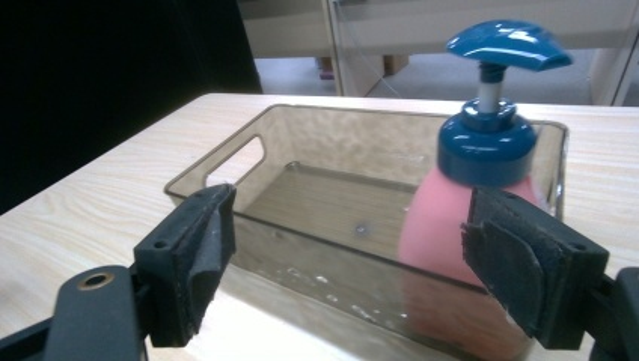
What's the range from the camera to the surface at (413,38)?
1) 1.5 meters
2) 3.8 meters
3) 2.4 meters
1)
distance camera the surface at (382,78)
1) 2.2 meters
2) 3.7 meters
1)
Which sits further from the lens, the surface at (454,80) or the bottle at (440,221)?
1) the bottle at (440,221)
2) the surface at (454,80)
2)
